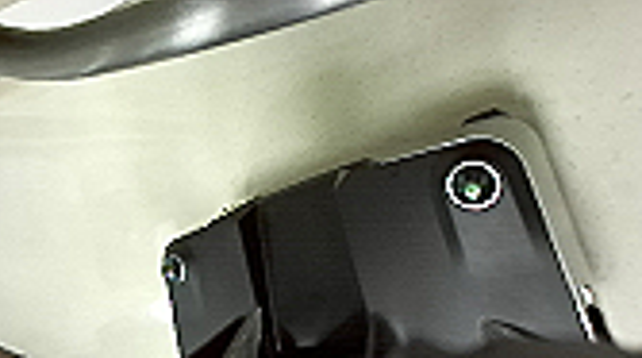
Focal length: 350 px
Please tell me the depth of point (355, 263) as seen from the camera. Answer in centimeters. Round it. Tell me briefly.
Point (355, 263) lies at roughly 47 centimeters from the camera.
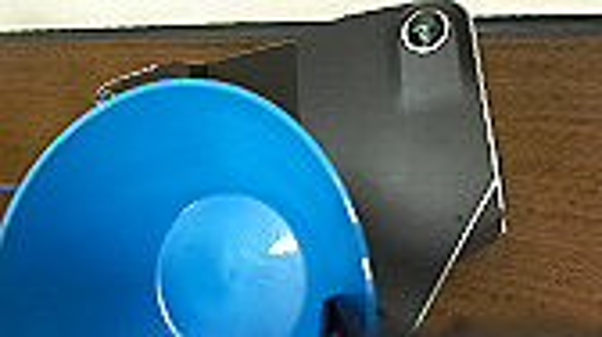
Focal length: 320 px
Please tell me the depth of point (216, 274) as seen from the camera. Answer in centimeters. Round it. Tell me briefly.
Point (216, 274) lies at roughly 19 centimeters from the camera.
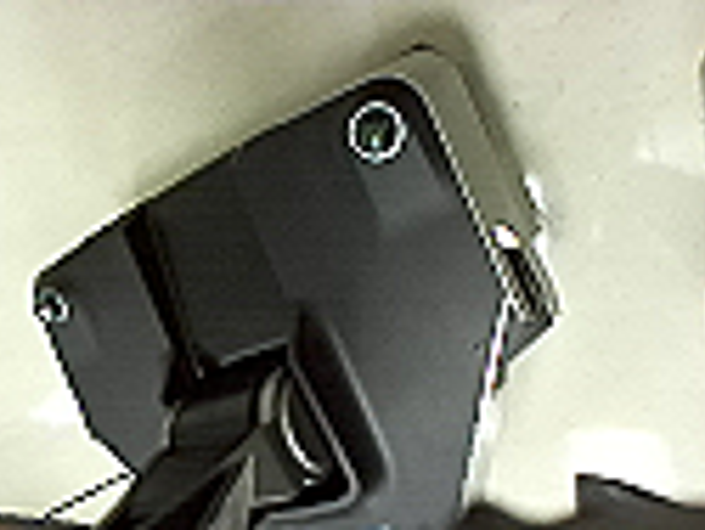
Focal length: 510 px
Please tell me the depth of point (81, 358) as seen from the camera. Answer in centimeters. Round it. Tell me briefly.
Point (81, 358) lies at roughly 73 centimeters from the camera.
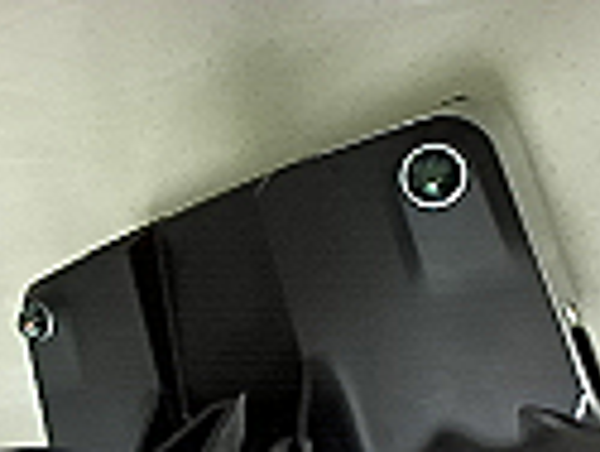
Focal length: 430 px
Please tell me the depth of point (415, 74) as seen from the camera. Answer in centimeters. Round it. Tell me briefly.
Point (415, 74) lies at roughly 65 centimeters from the camera.
